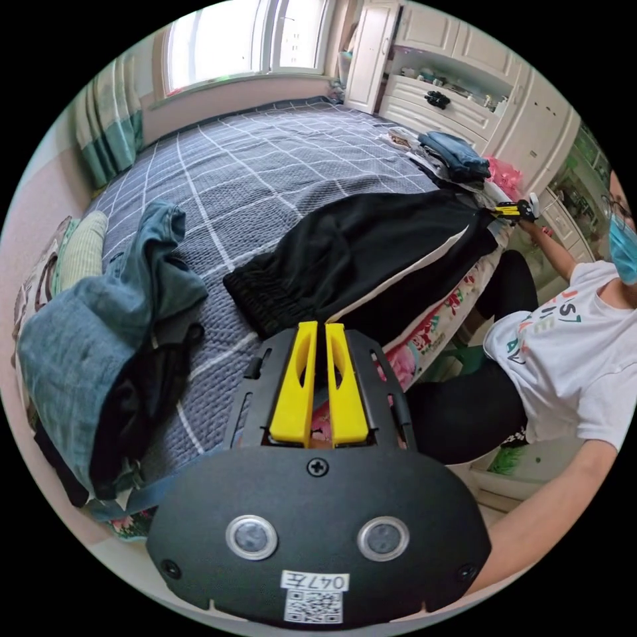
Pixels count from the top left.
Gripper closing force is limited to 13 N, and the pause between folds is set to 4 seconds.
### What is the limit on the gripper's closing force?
The closing force is limited to 13 N.

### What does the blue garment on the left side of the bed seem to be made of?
It seems to be made of denim.

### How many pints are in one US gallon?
8 pints

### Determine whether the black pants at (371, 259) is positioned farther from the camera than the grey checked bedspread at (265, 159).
no

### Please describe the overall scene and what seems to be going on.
A person wearing a face mask is beside a bed in a bright bedroom, using grippers with yellow fingers to handle a dark garment. Other clothes lie on the bed, some in a loose heap and some in a stack. A window is behind the bed, and pale cupboards stand along one wall.

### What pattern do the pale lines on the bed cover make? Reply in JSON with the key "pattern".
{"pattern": "grid"}

